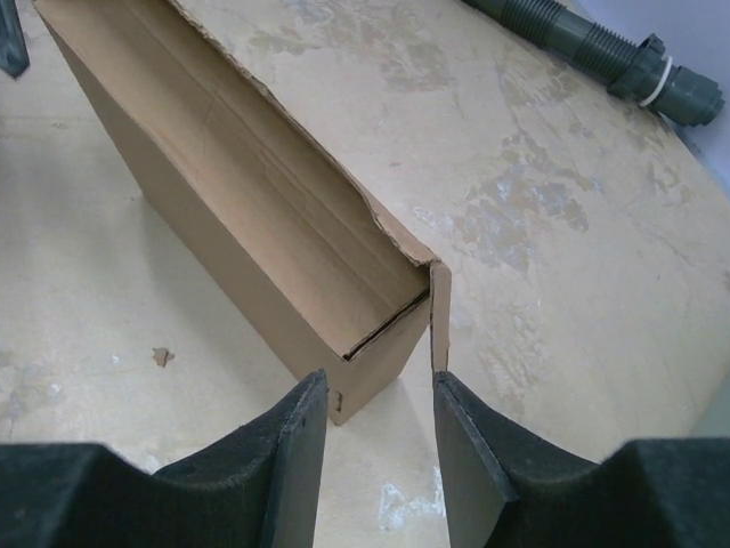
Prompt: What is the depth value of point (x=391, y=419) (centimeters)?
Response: 36.9 centimeters

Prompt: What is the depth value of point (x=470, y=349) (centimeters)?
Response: 40.0 centimeters

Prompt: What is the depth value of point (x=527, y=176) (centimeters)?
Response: 48.9 centimeters

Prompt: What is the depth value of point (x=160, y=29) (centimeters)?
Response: 25.7 centimeters

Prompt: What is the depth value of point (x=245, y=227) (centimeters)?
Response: 22.0 centimeters

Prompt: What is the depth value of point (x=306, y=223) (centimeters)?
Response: 22.1 centimeters

